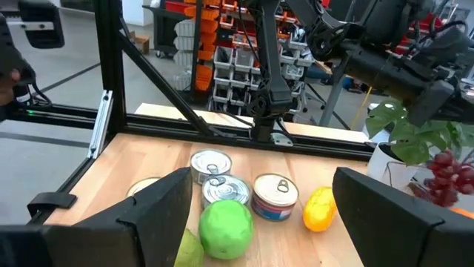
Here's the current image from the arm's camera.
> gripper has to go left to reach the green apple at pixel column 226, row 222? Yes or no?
Yes.
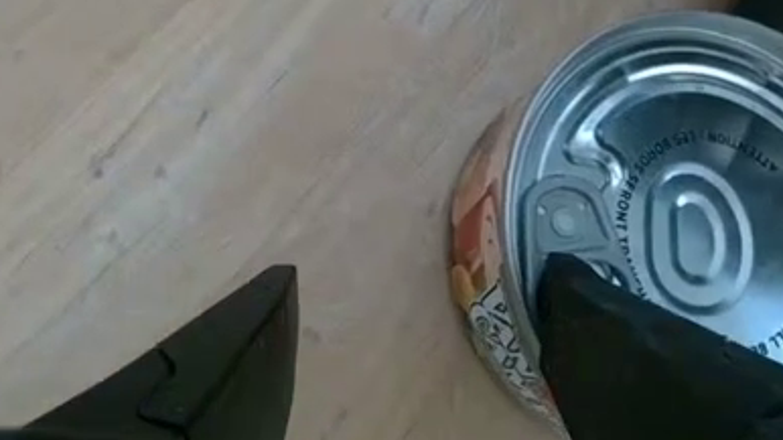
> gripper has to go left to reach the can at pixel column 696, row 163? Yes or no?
No.
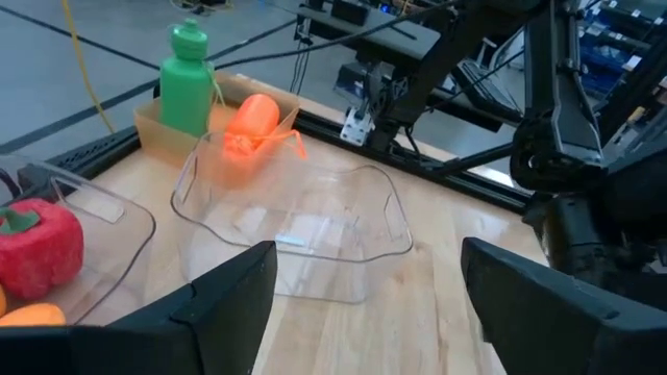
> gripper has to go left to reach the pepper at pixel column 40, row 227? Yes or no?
Yes.
